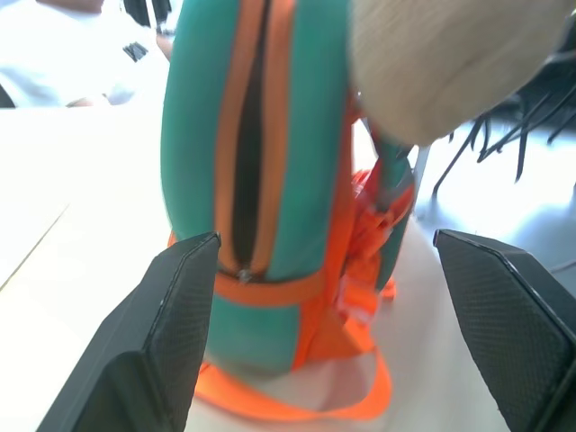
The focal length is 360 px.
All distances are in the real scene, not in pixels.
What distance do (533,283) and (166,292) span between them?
70mm

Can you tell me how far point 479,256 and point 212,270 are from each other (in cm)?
6.6

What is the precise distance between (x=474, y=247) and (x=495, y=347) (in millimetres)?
23

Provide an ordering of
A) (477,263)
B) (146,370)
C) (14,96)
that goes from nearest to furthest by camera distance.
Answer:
(146,370)
(477,263)
(14,96)

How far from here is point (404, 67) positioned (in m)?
0.097

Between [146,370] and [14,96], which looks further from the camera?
[14,96]

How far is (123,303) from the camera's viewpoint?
65mm

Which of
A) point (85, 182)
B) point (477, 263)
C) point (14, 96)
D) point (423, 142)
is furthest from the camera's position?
point (14, 96)

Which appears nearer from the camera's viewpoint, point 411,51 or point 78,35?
point 411,51

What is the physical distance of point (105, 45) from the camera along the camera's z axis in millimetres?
835

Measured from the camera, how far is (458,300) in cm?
9.1

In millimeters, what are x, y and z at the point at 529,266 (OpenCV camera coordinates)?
(49, 10, 71)

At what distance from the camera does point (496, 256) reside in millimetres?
76

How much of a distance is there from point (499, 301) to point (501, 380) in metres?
0.017

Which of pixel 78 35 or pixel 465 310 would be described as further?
pixel 78 35

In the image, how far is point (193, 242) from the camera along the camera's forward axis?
8.8 cm

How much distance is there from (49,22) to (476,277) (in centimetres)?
104.0

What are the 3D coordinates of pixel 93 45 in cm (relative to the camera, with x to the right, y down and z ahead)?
(-45.7, -40.5, 82.3)

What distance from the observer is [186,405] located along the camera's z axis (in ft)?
0.242

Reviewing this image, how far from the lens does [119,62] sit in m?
0.843

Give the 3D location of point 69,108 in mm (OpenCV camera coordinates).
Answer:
(-435, -218, 701)

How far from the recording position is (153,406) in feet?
0.205

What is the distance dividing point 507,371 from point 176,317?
2.64 inches
